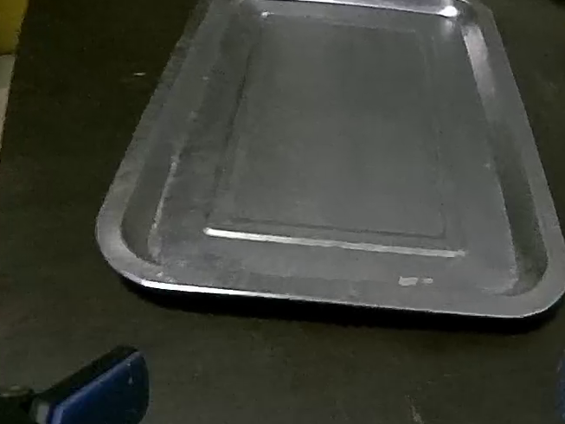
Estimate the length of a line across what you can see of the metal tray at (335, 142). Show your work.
Real span: about 20.7 cm
Opposite edges: (138, 125), (538, 157)
Apparent span = sqrt((538 - 138)^2 + (157 - 125)^2) = 401 px
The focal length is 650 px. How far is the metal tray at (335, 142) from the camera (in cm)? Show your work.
Distance = focal length * real span / apparent span = 650 * 20.7 / 401 = 33.6 cm
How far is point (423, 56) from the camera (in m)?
0.421
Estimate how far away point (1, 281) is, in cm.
25.1
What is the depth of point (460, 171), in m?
0.338
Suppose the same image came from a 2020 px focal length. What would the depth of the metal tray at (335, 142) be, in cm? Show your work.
Distance = focal length * real span / apparent span = 2020 * 20.7 / 401 = 104.3 cm
